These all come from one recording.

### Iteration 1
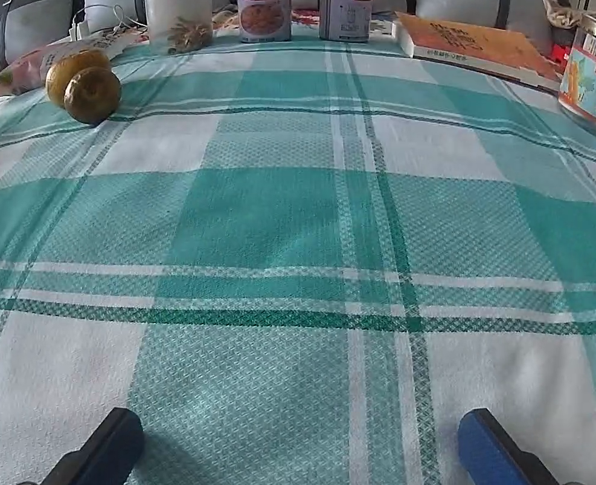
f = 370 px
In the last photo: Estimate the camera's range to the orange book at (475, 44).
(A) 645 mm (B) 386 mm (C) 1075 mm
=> B

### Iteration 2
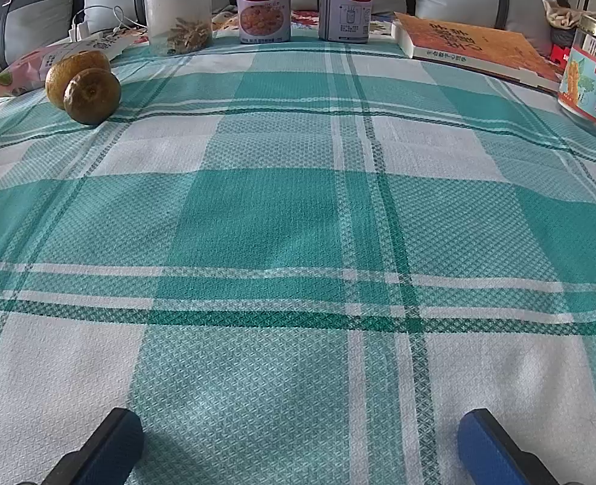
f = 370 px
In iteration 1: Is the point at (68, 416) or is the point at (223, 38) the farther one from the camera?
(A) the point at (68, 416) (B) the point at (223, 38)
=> B
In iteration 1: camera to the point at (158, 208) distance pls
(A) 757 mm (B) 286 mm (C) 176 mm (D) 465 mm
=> C
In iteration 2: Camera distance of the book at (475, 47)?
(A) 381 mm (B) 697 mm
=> A
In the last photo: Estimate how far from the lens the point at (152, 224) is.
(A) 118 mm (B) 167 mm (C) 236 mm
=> B
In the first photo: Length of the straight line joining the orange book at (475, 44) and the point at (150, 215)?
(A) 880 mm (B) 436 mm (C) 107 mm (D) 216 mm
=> B
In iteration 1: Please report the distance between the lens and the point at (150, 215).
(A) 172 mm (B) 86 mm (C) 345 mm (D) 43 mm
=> A
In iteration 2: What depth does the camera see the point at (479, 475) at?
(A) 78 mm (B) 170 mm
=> A
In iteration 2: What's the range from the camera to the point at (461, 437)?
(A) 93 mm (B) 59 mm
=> A
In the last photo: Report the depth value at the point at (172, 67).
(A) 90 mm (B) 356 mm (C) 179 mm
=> B
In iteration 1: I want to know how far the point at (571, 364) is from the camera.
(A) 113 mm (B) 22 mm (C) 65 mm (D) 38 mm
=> A
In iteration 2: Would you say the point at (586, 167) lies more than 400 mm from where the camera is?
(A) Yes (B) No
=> B
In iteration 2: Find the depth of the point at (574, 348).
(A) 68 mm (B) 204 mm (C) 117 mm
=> C
